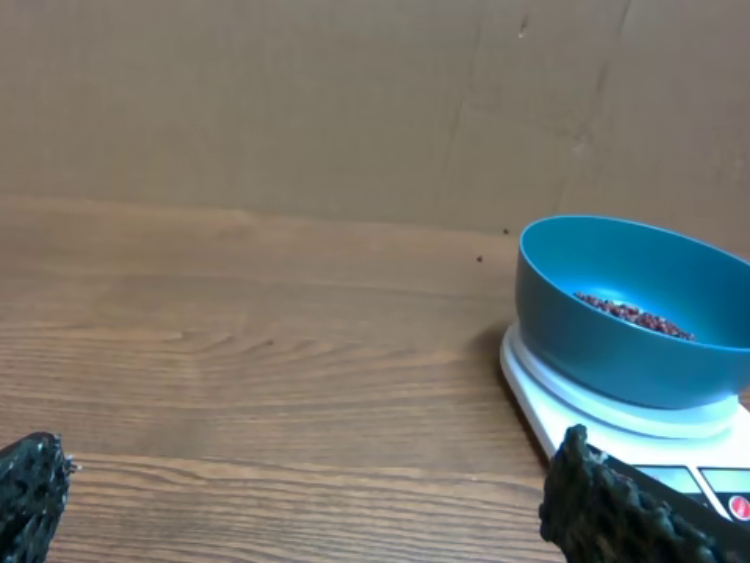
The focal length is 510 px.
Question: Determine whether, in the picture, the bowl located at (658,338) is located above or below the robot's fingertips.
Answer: Above

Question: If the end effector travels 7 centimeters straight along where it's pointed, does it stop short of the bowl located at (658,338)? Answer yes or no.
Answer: Yes

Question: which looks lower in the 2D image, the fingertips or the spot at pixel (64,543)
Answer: The spot at pixel (64,543)

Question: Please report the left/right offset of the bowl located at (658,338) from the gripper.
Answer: Right: 18.1 centimeters

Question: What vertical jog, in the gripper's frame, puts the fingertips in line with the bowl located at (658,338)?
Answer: Down: 7.0 centimeters

